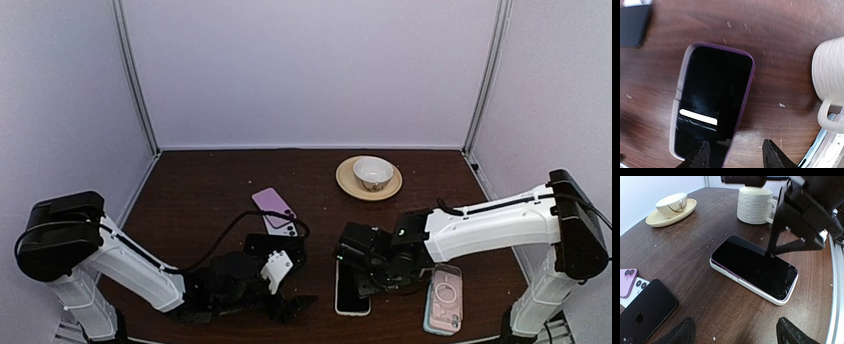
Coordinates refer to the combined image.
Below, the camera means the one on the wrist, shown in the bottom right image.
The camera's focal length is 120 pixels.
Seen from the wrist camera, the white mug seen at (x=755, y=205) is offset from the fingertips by 1.8 inches right.
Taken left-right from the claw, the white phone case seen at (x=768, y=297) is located 1.8 inches right.
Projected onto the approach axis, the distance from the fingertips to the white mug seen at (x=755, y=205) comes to 9.1 inches.
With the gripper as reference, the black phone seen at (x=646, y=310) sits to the left.
